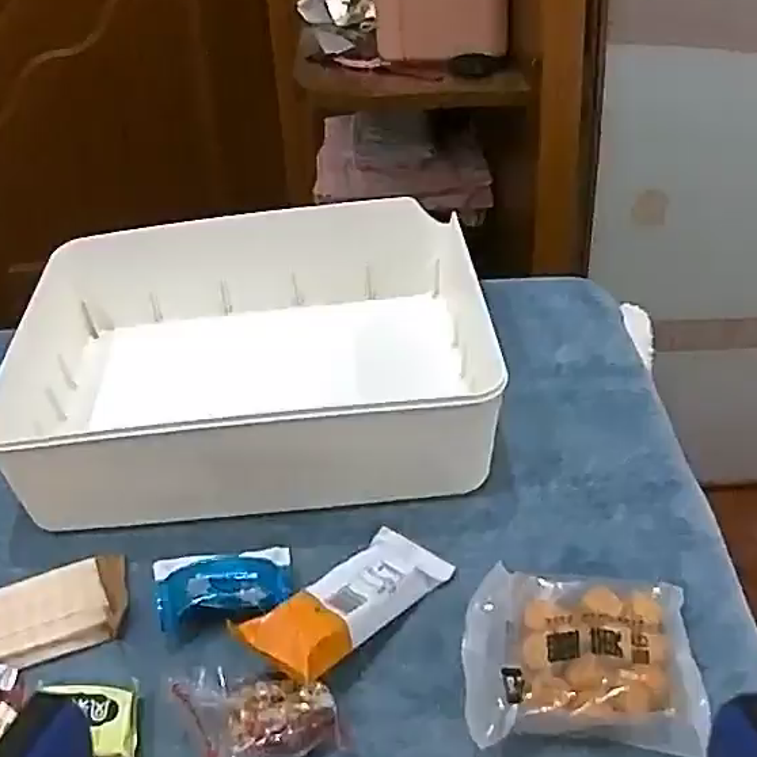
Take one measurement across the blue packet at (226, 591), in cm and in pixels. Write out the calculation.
Actual span ≈ 7.7 cm
Opposite edges: (155, 599), (291, 584)
Apparent span = √((291 − 155)² + (599 − 584)²) = 137 px
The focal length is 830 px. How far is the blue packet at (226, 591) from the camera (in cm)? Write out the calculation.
Depth = focal length × actual span / apparent span = 830 × 7.7 / 137 = 46.6 cm
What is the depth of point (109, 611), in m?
0.444
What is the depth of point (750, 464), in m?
1.381
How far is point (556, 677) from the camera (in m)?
0.373
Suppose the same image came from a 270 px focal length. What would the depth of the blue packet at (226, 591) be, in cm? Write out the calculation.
Depth = focal length × actual span / apparent span = 270 × 7.7 / 137 = 15.2 cm
